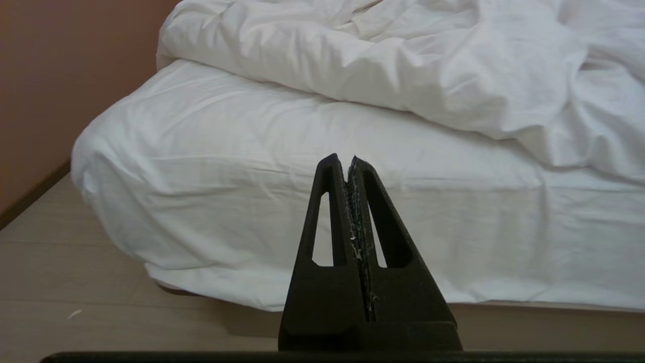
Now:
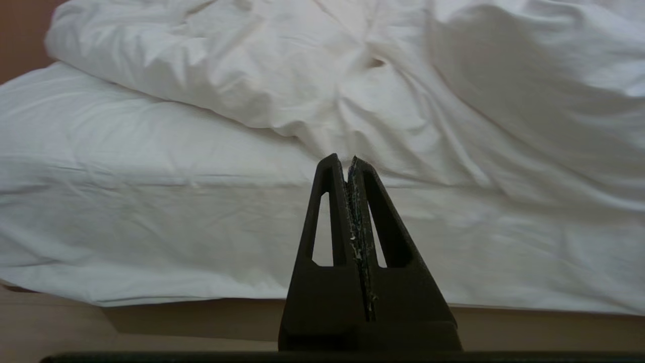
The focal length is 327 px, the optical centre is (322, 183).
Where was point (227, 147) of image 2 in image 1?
[436, 150]
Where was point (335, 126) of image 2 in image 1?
[564, 130]
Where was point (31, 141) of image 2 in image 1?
[223, 142]
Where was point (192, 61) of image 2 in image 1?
[416, 62]
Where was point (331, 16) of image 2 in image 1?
[550, 18]
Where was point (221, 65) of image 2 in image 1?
[450, 67]
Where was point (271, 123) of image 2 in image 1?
[500, 127]
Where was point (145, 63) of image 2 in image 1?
[343, 63]
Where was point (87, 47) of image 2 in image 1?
[247, 46]
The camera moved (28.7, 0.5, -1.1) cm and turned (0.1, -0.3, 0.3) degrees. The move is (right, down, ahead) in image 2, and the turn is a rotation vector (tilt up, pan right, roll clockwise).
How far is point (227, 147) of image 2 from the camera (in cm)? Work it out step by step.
Match in image 1: (436, 150)
Lens distortion: small
With the camera's turn undone = (436, 150) rotated by (-0.1, 0.3, -0.3) degrees = (438, 150)
Parallax in x = 438 - 227 = 211 px
Pixels from centre = 438 - 322 = 116 px
Depth = (focal length × move right - pixels from centre × move ahead) / parallax = (327 × 28.7 - 116 × (-1.1)) / 211 = (9384.9 - (-127.6)) / 211 = 9512.5 / 211 = 45.1 cm
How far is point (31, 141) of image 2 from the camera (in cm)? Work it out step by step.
Match in image 1: (223, 142)
Lens distortion: small
With the camera's turn undone = (223, 142) rotated by (-0.1, 0.3, -0.3) degrees = (225, 143)
Parallax in x = 225 - 31 = 194 px
Pixels from centre = 225 - 322 = -97 px
Depth = (focal length × move right - pixels from centre × move ahead) / parallax = (327 × 28.7 - (-97) × (-1.1)) / 194 = (9384.9 - 106.7) / 194 = 9278.2 / 194 = 47.8 cm
